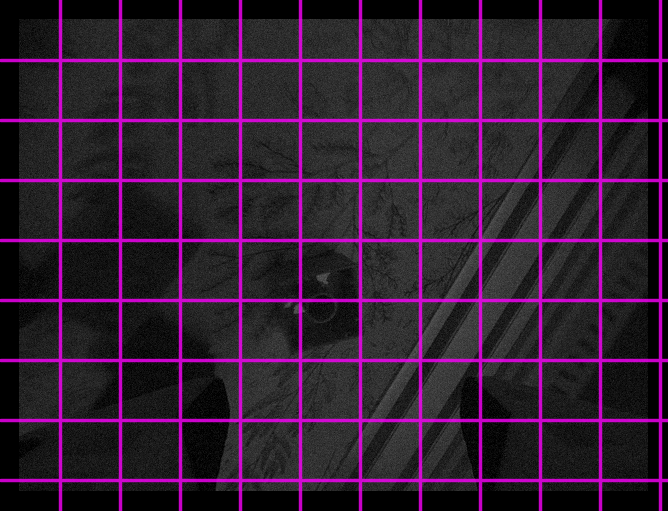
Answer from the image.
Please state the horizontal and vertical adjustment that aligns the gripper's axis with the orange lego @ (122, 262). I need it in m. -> left: 0.074 and up: 0.014
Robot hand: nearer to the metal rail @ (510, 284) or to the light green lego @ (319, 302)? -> light green lego
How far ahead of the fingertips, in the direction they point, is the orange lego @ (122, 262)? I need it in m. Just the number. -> 0.044
